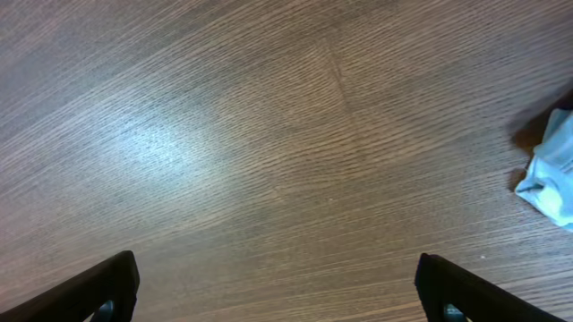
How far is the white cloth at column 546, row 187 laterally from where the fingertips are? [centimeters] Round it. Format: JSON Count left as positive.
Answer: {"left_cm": -17}
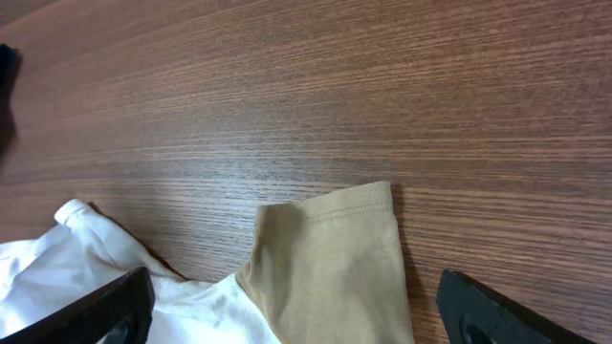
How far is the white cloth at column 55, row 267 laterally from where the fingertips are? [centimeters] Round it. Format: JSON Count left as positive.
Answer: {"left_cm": 19}
